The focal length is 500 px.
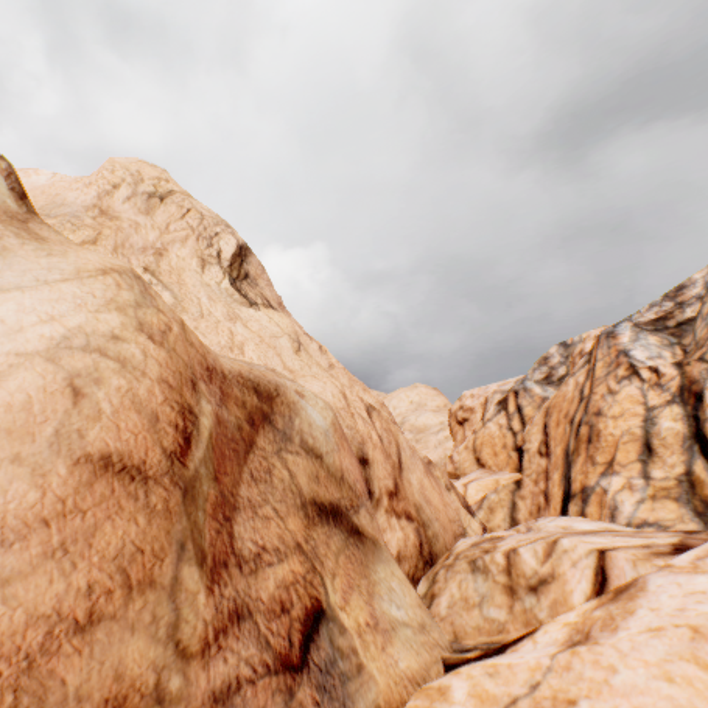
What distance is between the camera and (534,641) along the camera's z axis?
6.69 metres

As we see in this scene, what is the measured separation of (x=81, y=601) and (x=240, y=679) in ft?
5.51

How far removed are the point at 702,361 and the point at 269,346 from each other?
14071 millimetres

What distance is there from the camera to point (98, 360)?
16.5 feet

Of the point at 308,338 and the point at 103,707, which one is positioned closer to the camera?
the point at 103,707

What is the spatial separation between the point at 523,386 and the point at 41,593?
36189 millimetres

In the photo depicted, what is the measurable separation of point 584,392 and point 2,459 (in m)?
24.0

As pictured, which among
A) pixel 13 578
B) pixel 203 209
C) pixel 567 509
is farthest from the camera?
pixel 567 509

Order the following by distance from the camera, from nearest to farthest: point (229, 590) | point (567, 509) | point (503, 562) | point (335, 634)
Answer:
point (229, 590)
point (335, 634)
point (503, 562)
point (567, 509)

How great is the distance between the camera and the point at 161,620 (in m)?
4.51

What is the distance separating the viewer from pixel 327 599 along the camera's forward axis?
654 centimetres

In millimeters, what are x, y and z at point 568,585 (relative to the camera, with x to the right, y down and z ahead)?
(2848, 3099, 7468)

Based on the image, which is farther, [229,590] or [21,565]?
[229,590]

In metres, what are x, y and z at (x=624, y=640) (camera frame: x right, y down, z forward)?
(2.58, 2.75, 5.46)

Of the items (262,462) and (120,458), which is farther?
(262,462)

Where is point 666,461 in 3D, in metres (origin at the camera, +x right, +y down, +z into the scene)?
(9.80, 3.29, 17.47)

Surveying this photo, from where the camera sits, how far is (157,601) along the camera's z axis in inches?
178

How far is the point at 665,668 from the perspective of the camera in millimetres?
5014

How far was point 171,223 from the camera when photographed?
47.6ft

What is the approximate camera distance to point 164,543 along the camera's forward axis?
185 inches

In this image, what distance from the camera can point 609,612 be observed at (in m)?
6.28

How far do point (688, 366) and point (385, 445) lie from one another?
38.1ft

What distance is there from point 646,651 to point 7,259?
8.06m
